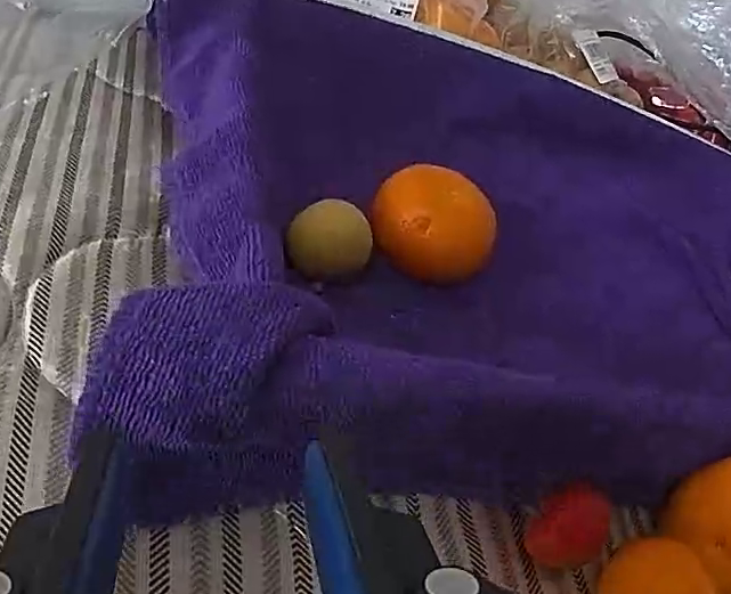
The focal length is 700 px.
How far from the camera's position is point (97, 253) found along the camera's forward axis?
187mm

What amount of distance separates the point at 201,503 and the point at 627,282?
0.678 feet

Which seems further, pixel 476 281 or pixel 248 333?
pixel 476 281

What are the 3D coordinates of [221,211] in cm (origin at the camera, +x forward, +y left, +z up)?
(16.6, 3.4, 2.1)

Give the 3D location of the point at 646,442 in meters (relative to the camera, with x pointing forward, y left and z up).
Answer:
(0.177, -0.078, -0.039)

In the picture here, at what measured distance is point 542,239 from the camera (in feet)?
0.90

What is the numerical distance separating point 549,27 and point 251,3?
0.21 metres

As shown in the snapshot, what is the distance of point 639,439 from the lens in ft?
0.58

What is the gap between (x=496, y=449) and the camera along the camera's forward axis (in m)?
0.17

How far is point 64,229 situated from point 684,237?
282mm

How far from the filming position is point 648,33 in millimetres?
399

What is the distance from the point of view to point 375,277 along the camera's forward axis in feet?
0.70

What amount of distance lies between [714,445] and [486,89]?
0.20 meters

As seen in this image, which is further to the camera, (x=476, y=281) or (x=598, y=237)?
(x=598, y=237)

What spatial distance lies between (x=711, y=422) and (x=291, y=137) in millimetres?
160

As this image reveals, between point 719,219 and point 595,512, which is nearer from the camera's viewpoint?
point 595,512

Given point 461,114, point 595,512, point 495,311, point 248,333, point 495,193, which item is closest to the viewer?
point 248,333

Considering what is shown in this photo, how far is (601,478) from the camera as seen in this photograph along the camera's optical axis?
0.18 m

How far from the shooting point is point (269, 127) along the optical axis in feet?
0.70

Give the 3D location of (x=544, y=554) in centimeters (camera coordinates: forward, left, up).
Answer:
(16.3, -4.7, -6.3)

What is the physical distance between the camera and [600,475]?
0.589 ft

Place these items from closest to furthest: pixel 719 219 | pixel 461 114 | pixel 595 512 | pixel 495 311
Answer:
pixel 595 512 < pixel 495 311 < pixel 461 114 < pixel 719 219

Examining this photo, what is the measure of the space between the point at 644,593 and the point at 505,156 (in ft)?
0.69
